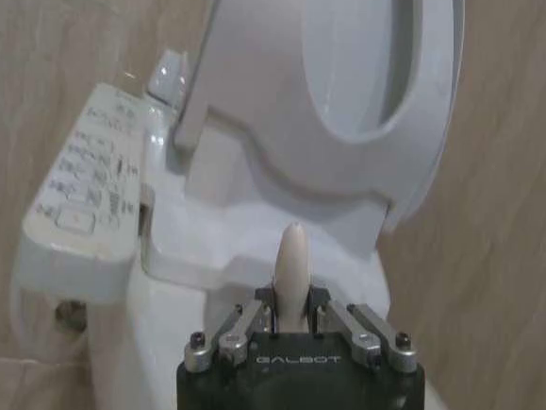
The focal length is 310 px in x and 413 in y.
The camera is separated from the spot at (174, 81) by 48.1 cm.
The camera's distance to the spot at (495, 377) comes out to 60.3 cm.
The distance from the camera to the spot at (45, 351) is 66.9 cm.
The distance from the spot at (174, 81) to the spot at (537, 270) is 71.9 cm.
